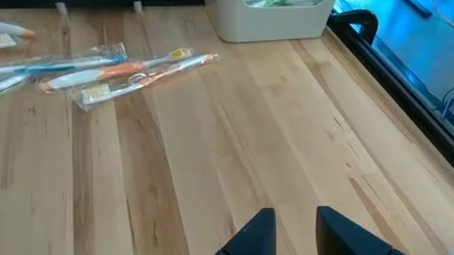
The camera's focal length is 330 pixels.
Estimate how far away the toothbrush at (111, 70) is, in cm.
40.1
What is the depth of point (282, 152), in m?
0.37
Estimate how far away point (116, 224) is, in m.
0.28
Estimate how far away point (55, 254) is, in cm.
26.1
